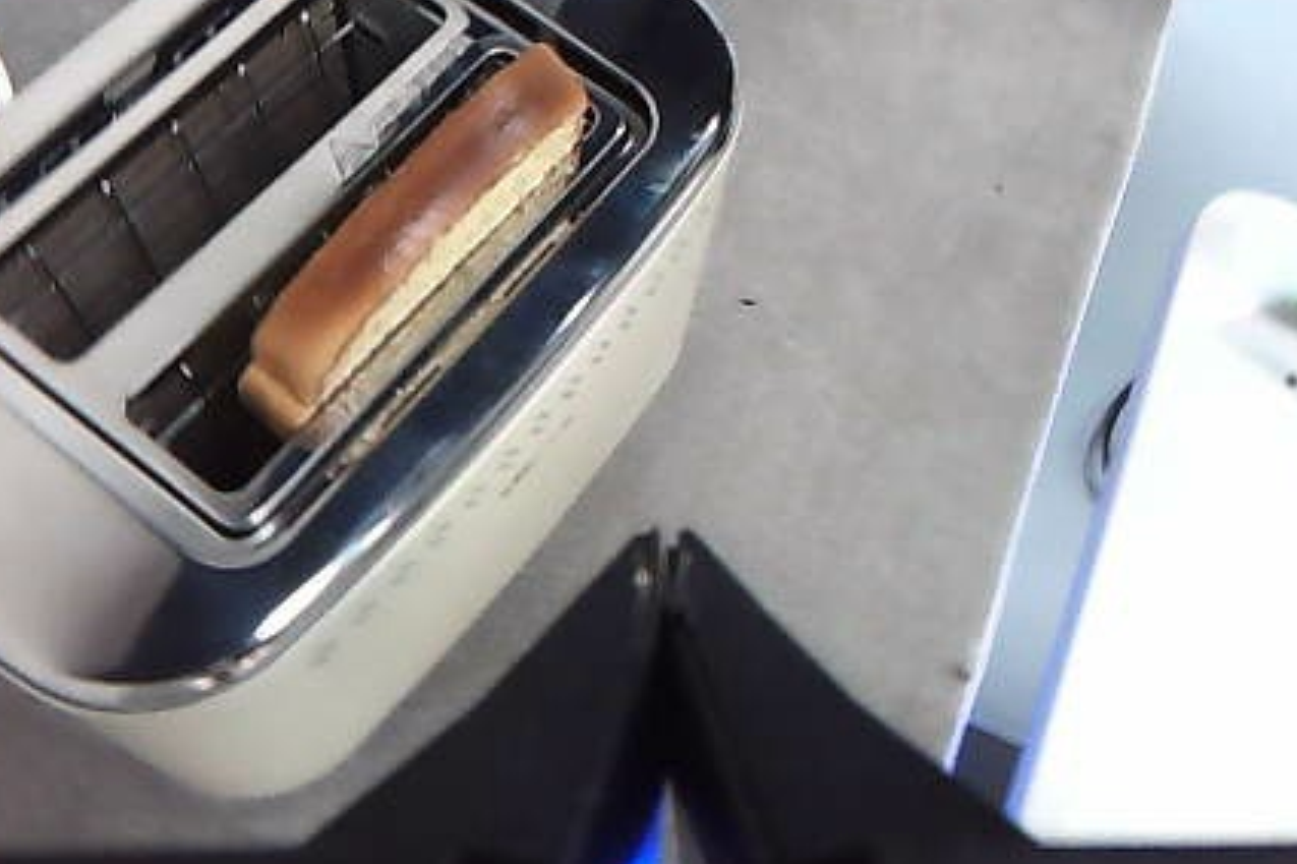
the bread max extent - 113 mm
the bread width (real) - 35 mm
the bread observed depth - 330 mm
